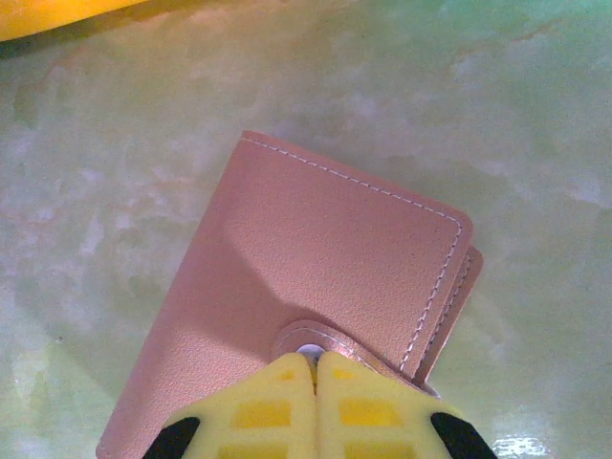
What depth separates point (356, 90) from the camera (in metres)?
0.12

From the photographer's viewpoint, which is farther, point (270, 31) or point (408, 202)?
point (270, 31)

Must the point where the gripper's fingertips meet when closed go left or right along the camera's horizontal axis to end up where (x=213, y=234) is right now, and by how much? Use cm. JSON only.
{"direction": "left", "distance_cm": 2.8}

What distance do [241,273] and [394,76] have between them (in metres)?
0.08

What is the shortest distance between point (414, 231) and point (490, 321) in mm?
37

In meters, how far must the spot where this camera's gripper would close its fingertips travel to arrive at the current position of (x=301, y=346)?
0.008

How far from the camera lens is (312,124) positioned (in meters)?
0.12

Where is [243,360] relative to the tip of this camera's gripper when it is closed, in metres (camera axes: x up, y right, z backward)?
(0.002, -0.019, -0.005)

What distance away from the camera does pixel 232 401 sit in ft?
0.23

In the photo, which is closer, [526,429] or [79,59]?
[526,429]

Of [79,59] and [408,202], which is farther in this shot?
[79,59]

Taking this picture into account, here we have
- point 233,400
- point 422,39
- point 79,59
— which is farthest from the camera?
point 79,59

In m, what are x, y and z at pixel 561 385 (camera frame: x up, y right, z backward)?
(-0.042, 0.069, -0.100)

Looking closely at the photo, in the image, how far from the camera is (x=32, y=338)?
5.48 inches

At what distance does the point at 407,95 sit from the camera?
4.59 inches

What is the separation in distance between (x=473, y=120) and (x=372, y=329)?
0.07 m

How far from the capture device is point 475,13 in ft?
0.38

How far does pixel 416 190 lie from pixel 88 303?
0.399ft

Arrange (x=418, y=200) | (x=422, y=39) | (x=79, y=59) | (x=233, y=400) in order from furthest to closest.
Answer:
(x=79, y=59)
(x=422, y=39)
(x=418, y=200)
(x=233, y=400)

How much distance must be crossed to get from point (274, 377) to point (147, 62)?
12.4 cm

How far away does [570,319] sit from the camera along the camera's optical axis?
0.330ft

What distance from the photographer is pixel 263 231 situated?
102mm

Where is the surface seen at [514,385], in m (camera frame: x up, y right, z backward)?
(-0.043, 0.057, -0.102)

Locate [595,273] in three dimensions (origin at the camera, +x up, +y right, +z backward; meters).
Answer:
(-0.012, 0.078, -0.100)

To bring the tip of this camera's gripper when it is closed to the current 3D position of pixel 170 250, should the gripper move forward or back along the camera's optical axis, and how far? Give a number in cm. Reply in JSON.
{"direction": "forward", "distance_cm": 3.7}

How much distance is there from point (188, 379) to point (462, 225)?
8.3 cm

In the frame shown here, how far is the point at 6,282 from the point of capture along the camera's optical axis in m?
0.14
